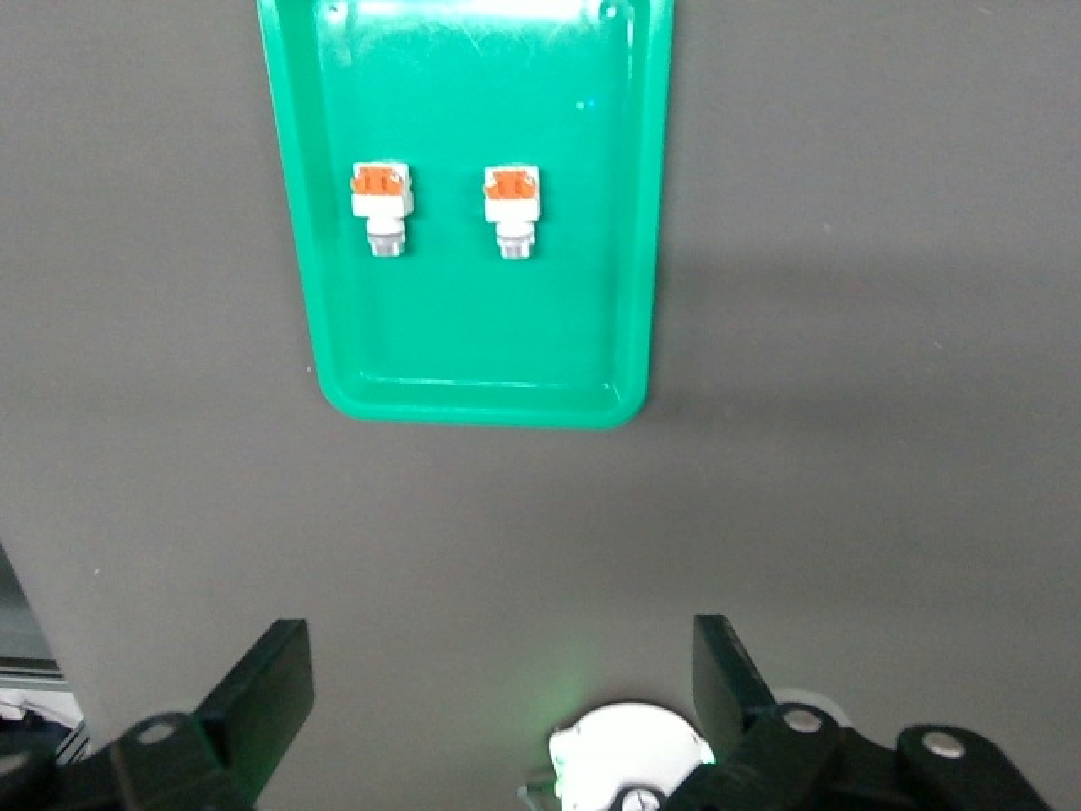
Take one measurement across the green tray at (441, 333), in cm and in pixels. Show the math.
True size ≈ 26.2 cm
Edge pixels: (293, 213), (659, 213)
Size in pixels = 659 − 293 = 366 px
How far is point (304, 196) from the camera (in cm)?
46.6
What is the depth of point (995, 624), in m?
0.612
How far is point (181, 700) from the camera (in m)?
0.763
